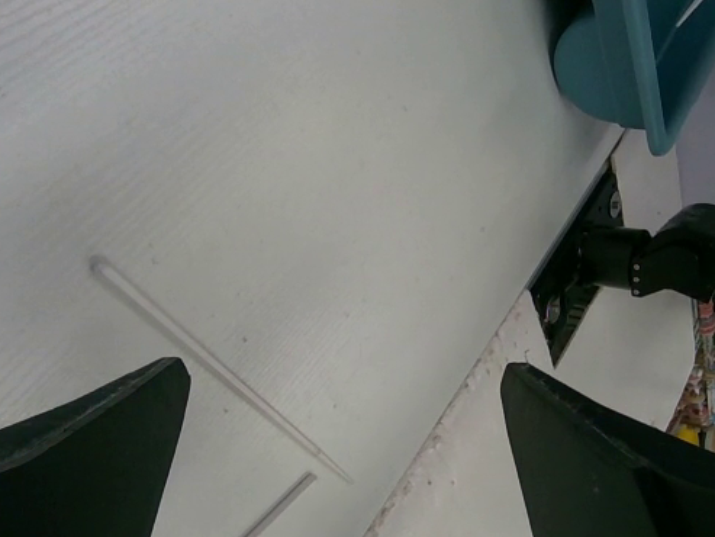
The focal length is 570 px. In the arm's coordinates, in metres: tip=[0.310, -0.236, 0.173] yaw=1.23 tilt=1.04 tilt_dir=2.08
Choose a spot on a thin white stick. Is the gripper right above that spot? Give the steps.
Thin white stick: at (132, 295)
Spot straight below the gripper: (103, 304)
Offset right in the picture ~ 0.013 m
Offset up in the picture ~ 0.002 m
Picture right, in the arm's axes = (cos(yaw), sin(yaw)) = (cos(1.23), sin(1.23)) = (0.334, 0.942)
Picture up, in the arm's axes = (-sin(yaw), cos(yaw)) = (-0.942, 0.334)
Move = offset right * picture right + offset up * picture up = 0.013 * (0.334, 0.942) + 0.002 * (-0.942, 0.334) = (0.002, 0.013) m
Target = tip + move = (0.310, -0.236) + (0.002, 0.013) = (0.312, -0.223) m
Length of the move = sqrt(0.002**2 + 0.013**2) = 0.013 m
Lined up (within 0.02 m)? 0.013 < 0.02, so yes
